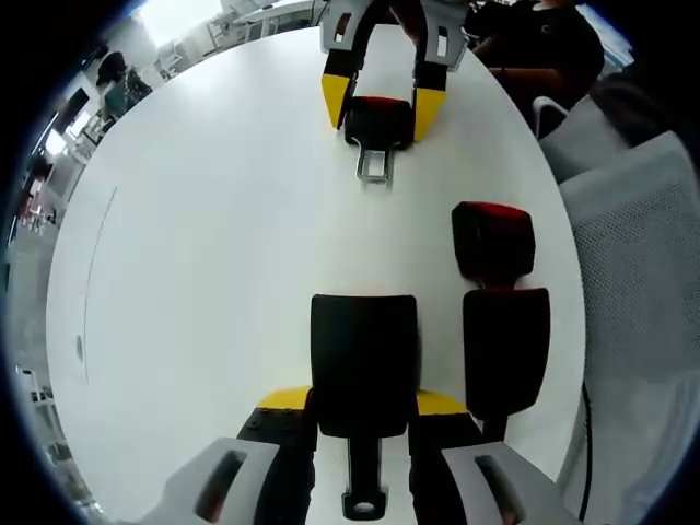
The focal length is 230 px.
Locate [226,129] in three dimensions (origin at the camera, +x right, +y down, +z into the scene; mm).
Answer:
(-139, -156, 174)

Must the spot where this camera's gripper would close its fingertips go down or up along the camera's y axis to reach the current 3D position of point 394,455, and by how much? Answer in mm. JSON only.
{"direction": "down", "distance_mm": 51}

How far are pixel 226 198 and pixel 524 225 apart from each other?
210mm

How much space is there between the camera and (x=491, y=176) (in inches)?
6.05

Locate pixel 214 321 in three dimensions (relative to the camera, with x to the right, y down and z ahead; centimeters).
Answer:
(-9.9, 2.8, 13.3)

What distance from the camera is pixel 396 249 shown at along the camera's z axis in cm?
14.1

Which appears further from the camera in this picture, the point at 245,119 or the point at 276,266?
the point at 245,119

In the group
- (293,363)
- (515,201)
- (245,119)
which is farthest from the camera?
(245,119)

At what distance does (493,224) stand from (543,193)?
0.109 metres

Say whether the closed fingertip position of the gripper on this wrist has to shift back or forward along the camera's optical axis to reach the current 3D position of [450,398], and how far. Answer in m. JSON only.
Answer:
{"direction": "back", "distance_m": 0.029}

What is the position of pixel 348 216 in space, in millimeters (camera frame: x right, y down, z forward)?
(-8, -41, 146)

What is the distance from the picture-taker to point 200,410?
119 mm

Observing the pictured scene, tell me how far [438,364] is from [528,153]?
21.8 centimetres

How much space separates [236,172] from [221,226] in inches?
2.02

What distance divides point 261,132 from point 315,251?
13.6 centimetres

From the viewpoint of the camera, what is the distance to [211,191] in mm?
155

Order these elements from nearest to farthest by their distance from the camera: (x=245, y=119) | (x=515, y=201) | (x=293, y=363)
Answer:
(x=293, y=363)
(x=515, y=201)
(x=245, y=119)

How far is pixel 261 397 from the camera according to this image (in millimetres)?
123

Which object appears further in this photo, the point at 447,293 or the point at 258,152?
the point at 258,152

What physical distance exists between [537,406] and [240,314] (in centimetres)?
22.0

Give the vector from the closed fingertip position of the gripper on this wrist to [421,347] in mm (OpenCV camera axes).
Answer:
(32, -19, 12)

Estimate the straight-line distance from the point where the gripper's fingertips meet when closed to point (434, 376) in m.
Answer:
0.041

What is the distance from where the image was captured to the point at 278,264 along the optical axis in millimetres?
140

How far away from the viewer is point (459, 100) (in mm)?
178

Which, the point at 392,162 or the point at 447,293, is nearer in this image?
the point at 447,293

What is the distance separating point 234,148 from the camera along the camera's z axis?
0.543ft

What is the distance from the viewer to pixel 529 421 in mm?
113
